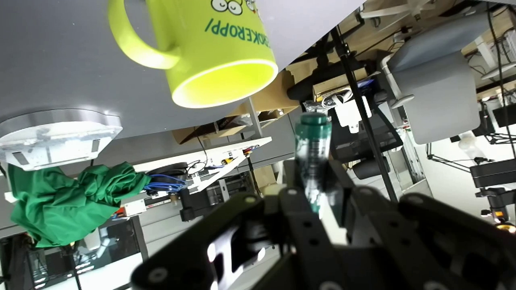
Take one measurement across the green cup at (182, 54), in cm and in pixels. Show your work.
Physical size ≈ 10.0 cm
Edges: (125, 54), (273, 54)
Size in the image = 273 - 125 = 148 px
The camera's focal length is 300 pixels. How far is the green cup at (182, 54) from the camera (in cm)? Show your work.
Distance from the camera = focal length · physical size / size in the image = 300 · 10.0 / 148 = 20.3 cm
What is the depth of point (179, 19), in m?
0.197
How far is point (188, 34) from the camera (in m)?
0.194
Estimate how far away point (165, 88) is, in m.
0.440
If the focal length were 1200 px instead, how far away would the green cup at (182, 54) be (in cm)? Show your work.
Distance from the camera = focal length · physical size / size in the image = 1200 · 10.0 / 148 = 81.1 cm
